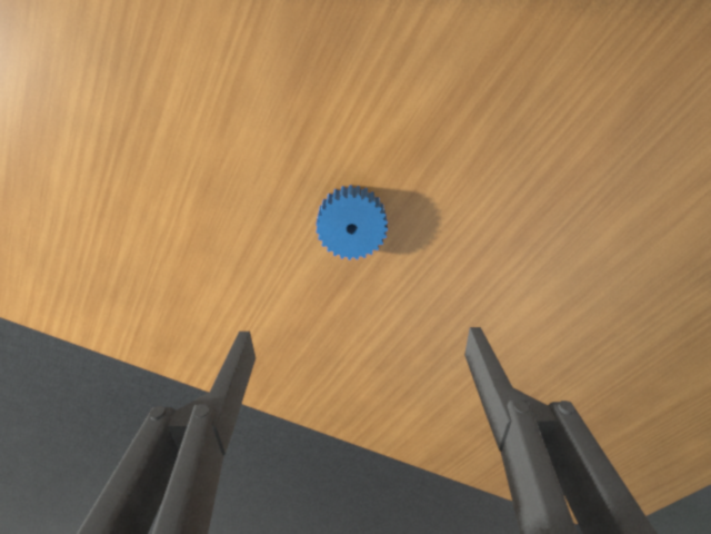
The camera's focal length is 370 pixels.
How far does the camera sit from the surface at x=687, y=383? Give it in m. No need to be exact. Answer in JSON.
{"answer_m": 0.38}
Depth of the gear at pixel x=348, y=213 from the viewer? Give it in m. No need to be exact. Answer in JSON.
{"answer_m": 0.26}
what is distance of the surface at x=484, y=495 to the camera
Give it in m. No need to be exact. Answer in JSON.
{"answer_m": 1.77}
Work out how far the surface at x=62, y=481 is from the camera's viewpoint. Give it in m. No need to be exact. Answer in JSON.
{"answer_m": 1.68}
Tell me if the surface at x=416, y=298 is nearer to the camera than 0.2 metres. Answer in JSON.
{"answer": false}
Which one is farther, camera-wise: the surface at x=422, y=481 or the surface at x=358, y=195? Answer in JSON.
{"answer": "surface at x=422, y=481"}
